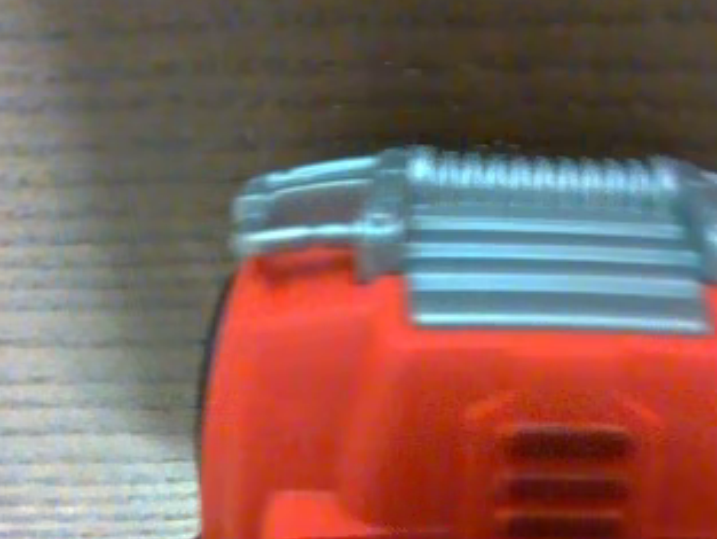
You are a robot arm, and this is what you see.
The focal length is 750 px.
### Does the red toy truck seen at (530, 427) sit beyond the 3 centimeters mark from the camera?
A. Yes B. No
A.

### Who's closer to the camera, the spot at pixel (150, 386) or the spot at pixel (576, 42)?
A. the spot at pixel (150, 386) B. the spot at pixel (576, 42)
B.

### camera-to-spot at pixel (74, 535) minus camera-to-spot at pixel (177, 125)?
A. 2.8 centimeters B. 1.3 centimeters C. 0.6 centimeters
A.

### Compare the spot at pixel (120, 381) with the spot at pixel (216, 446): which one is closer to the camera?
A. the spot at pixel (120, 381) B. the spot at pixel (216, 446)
B.

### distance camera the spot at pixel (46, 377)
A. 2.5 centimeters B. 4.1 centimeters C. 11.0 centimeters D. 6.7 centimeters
C.

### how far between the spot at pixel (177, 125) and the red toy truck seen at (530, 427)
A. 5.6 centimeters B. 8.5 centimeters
A.

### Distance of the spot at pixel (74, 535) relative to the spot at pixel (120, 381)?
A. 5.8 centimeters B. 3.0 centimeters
B.

